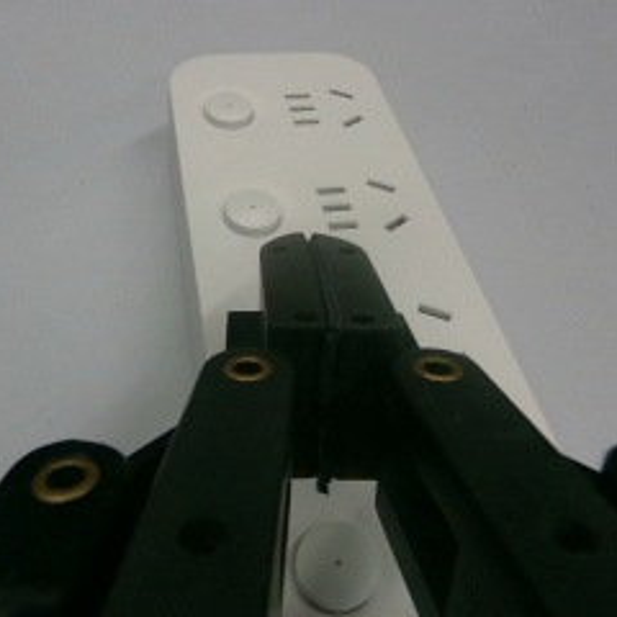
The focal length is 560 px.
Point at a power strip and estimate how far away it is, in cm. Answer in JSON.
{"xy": [299, 163], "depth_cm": 15.9}
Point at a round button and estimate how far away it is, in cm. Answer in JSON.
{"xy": [250, 209], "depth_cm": 14.4}
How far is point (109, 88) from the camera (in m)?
0.224
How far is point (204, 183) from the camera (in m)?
0.152
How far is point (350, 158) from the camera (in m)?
0.162
